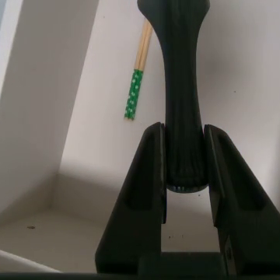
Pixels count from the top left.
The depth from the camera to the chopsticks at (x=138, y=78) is 378 millimeters.
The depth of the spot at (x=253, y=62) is 345 millimeters.
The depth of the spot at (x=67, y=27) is 340 millimeters.
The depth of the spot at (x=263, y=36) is 336 millimeters.
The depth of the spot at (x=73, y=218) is 386 millimeters.
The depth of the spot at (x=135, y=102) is 380 millimeters.
